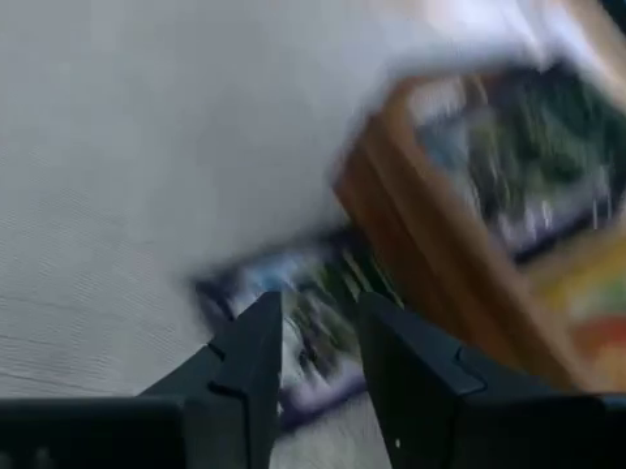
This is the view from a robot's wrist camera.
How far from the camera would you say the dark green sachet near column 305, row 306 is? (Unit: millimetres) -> Roughly 174 millimetres.
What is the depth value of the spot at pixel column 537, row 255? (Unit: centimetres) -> Roughly 15.6 centimetres.
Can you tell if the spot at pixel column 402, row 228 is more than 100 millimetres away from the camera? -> Yes.
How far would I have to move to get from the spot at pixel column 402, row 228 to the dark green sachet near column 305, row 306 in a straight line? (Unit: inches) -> Roughly 2.0 inches.
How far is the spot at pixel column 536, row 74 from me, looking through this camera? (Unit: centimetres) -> Roughly 17.9 centimetres.
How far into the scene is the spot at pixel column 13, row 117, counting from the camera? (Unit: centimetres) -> Roughly 18.1 centimetres.
